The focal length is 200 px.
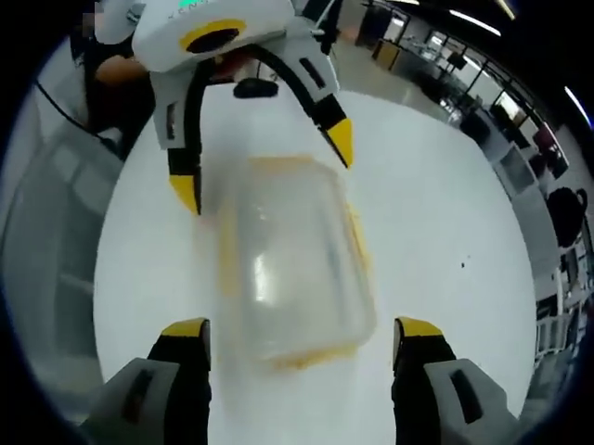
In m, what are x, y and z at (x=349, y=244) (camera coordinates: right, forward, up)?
(0.061, 0.238, -0.020)

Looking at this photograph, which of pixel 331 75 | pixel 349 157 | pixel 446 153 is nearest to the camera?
pixel 331 75

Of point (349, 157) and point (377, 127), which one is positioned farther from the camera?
point (377, 127)

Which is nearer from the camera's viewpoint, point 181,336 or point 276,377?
point 181,336

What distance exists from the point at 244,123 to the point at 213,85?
219mm

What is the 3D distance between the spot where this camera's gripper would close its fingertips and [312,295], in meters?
0.079

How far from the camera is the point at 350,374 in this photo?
0.170 meters

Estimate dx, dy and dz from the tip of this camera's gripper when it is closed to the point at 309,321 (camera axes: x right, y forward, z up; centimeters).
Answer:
(-0.1, 6.4, -4.4)

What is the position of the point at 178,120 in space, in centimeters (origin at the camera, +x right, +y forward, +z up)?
(-8.3, 10.0, 7.4)

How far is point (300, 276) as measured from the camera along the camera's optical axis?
0.211 m

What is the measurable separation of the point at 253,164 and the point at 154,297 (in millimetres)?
220

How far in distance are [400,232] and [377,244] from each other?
49 mm

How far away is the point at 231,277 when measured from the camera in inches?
7.78

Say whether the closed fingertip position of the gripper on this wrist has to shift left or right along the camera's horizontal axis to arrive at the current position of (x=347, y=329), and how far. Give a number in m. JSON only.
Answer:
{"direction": "right", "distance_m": 0.042}

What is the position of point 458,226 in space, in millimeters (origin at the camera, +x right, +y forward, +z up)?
(315, 295, 3)

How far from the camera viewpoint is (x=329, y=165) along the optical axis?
289 millimetres

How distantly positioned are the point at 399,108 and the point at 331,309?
58.5 cm

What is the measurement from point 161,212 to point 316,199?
0.210 m

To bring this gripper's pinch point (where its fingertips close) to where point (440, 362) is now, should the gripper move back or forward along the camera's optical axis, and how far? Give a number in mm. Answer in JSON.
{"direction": "back", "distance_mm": 78}

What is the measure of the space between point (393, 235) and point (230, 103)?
39.3 centimetres

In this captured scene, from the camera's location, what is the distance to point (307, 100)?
0.366 ft

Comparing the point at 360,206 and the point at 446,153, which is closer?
the point at 360,206

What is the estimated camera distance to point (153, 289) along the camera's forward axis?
0.172 metres

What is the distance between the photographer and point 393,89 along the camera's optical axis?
2456 mm

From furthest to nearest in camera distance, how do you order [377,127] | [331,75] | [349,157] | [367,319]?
[377,127] → [367,319] → [349,157] → [331,75]

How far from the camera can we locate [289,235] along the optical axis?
9.04 inches

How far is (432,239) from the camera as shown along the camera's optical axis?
266mm
